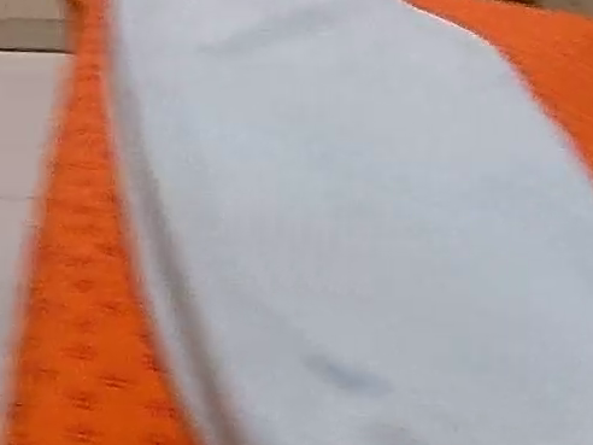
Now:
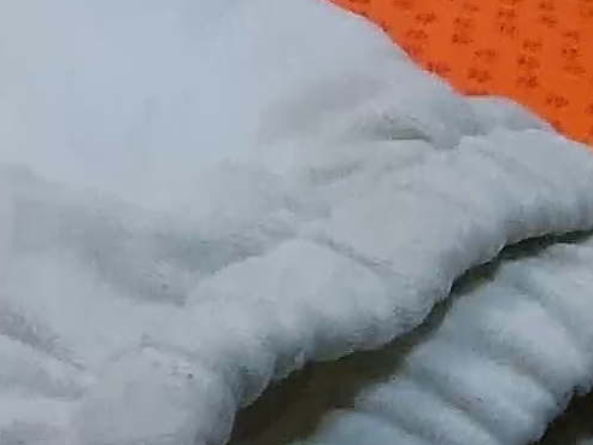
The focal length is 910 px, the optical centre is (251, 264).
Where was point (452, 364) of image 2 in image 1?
out of view
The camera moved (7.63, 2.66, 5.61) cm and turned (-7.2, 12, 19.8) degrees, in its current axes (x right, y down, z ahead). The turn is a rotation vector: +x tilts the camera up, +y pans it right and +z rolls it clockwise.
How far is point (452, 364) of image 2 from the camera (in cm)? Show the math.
Match in image 1: out of view, so can't triangulate
Estimated depth: about 16.5 cm
